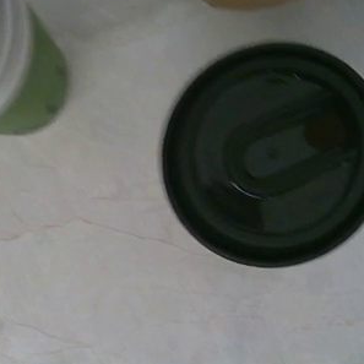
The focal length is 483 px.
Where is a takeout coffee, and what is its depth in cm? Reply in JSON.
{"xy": [277, 153], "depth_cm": 18.2}
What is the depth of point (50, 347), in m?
0.328
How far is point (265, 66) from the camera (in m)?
0.183
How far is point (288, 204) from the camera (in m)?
0.182
